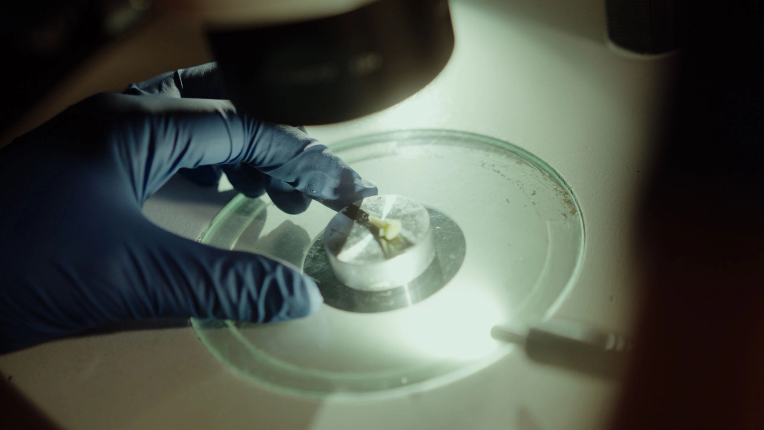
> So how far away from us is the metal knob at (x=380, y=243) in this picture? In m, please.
0.199 metres
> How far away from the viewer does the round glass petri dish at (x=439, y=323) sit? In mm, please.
181 millimetres
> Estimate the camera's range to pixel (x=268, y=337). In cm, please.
18.8 centimetres
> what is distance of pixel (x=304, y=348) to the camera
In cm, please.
18.3 centimetres
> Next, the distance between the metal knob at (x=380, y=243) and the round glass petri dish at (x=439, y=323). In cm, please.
3.4 centimetres
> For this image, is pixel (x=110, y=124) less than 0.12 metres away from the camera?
No
